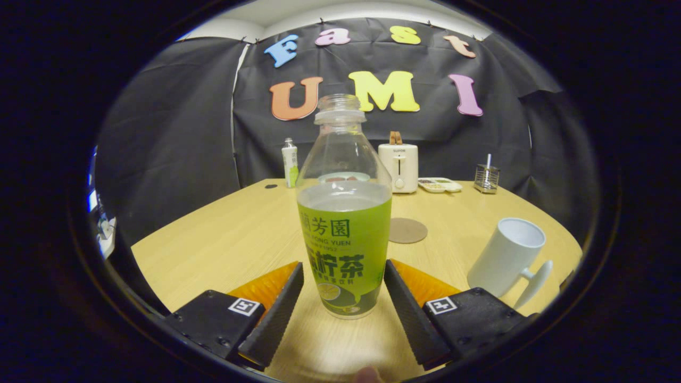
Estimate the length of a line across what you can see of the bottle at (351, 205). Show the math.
True span ≈ 5.6 cm
Opposite edges: (298, 208), (391, 204)
Span in the image = √((391 - 298)² + (208 - 204)²) = 93 px
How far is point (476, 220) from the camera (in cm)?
29.2
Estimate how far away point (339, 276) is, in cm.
10.4
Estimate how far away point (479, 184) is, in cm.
47.9
